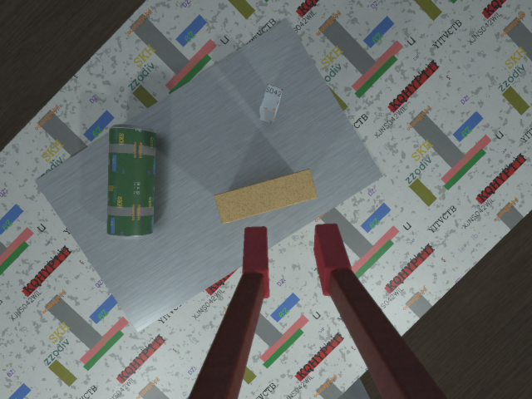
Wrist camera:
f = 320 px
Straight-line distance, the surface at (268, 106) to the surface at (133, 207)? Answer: 194 mm.
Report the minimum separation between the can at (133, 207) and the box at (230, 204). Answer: 90 mm.
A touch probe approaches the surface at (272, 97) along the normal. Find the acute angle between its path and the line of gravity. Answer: 0°.
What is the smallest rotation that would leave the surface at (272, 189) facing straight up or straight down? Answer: 0°.
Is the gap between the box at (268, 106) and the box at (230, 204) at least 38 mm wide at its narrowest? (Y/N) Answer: Y.
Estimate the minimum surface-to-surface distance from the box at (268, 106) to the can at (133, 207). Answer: 131 mm.
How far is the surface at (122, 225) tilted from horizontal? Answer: 2°.
